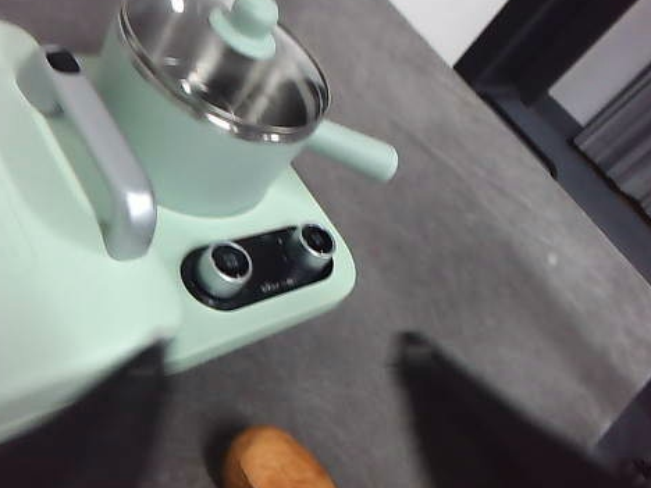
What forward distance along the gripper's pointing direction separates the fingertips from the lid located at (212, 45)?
About 12.3 in.
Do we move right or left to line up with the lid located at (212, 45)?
Left.
